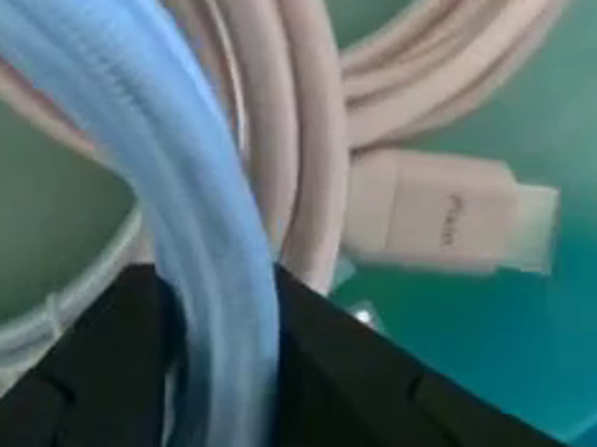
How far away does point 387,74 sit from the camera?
0.145 metres

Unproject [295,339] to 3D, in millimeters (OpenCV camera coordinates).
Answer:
(-1, 12, 86)

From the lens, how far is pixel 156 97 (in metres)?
0.077

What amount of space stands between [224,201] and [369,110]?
63 millimetres

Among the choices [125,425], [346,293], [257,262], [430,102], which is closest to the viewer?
[125,425]

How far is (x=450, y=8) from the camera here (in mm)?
153

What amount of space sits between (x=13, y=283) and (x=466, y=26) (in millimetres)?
99

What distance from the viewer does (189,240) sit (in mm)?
84

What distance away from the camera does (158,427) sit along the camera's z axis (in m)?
0.082

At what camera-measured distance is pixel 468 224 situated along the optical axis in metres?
0.152

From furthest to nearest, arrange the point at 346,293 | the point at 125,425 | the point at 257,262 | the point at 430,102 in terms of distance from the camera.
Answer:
the point at 346,293 > the point at 430,102 > the point at 257,262 > the point at 125,425

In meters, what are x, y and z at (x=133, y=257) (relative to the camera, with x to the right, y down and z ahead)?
(-0.032, 0.007, 0.158)

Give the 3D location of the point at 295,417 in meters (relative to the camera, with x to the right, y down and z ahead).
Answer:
(-0.001, 0.019, 0.085)

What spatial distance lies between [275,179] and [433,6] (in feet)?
0.198

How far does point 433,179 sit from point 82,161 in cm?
6.6

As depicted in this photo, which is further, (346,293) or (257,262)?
(346,293)

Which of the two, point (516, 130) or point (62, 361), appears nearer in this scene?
point (62, 361)

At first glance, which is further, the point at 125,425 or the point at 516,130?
the point at 516,130

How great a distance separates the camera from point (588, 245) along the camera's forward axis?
0.188m

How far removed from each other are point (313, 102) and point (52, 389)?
55mm

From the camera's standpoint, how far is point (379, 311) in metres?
0.172

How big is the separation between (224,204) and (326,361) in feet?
0.059

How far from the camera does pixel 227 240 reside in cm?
8.5
